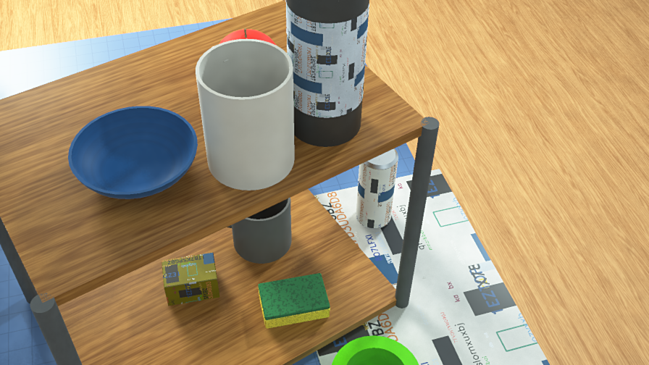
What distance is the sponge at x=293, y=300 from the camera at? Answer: Approx. 991 mm.
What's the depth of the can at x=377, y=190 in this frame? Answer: Approx. 1064 mm.
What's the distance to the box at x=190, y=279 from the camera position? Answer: Approx. 992 mm.
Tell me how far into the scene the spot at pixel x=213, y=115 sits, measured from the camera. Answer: Approx. 672 mm.
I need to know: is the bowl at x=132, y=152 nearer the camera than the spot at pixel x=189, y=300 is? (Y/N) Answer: Y.
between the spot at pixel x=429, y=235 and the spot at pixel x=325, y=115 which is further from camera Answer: The spot at pixel x=429, y=235.
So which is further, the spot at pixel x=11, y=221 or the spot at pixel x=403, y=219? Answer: The spot at pixel x=403, y=219.
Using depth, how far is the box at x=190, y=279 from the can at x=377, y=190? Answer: Approx. 284 mm.
